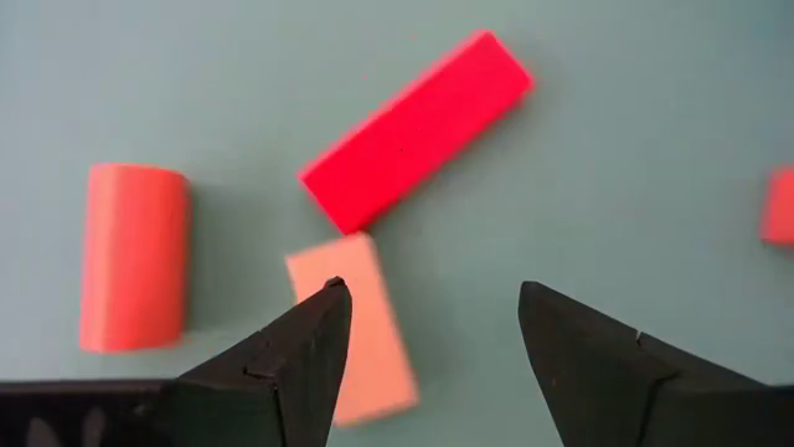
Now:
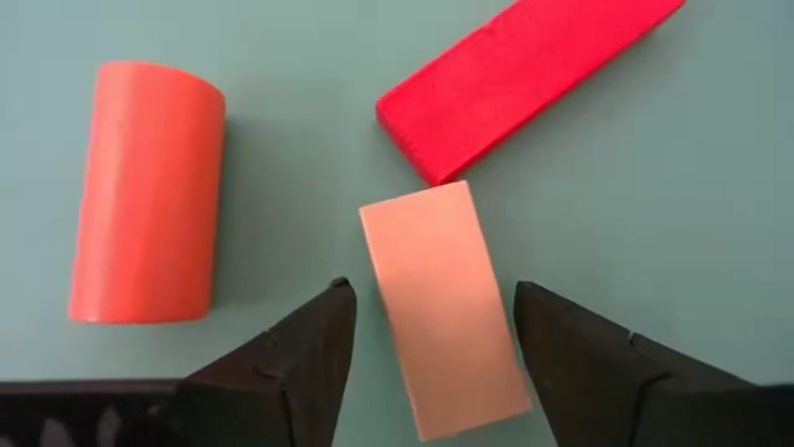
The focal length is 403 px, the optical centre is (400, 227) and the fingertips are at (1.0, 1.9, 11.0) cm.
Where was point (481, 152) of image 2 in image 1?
[383, 208]
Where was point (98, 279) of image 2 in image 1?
[101, 320]
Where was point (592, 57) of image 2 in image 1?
[467, 133]
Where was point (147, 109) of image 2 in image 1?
[129, 200]
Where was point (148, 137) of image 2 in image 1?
[131, 219]
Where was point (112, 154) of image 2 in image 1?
[106, 232]
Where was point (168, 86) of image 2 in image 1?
[143, 181]
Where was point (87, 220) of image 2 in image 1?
[91, 277]
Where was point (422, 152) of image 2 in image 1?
[333, 213]
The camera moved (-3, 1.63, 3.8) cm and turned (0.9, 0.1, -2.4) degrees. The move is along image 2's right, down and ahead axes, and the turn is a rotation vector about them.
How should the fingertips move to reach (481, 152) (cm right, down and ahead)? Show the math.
Same point in image 1: (383, 208)
Lens distortion: small
With the camera's turn undone = (383, 208) rotated by (-0.9, -0.1, 2.4) degrees = (383, 214)
Disparity in x = 383 - 481 = -98 px
Pixels from centre = 383 - 400 = -17 px
Depth = (focal length · move right - pixels from centre · move ahead) / disparity = (403 · (-3) - (-17) · 3.8) / (-98) = (-1209 - (-64.6)) / (-98) = -1144.4 / (-98) = 11.7 cm
Right of the camera = (x - centre x) · depth / focal length = (481 - 400) · 11.7 / 403 = 2.4 cm
Down from the camera = (y - centre y) · depth / focal length = (152 - 227) · 11.7 / 403 = -2.2 cm
From the fingertips = (right, down, depth) - fingertips = (2.4, -2.2, 11.7) - (1.0, 1.9, 11.0) = (1.4, -4.1, 0.7) cm
Between the fingers? no
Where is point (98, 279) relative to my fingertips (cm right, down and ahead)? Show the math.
Same point in image 1: (101, 320)
Lens distortion: small
With the camera's turn undone = (101, 320) rotated by (-0.9, -0.1, 2.4) degrees = (95, 314)
Disparity in y = 314 - 279 = 35 px
Pixels from centre = 314 - 227 = 87 px
Depth = (focal length · move down - pixels from centre · move ahead) / disparity = (403 · 1.63 - 87 · 3.8) / 35 = (656.89 - 330.6) / 35 = 326.29 / 35 = 9.3 cm
Right of the camera = (x - centre x) · depth / focal length = (98 - 400) · 9.3 / 403 = -7.0 cm
Down from the camera = (y - centre y) · depth / focal length = (279 - 227) · 9.3 / 403 = 1.2 cm
From the fingertips = (right, down, depth) - fingertips = (-7.0, 1.2, 9.3) - (1.0, 1.9, 11.0) = (-8.0, -0.7, -1.7) cm
Between the fingers? no
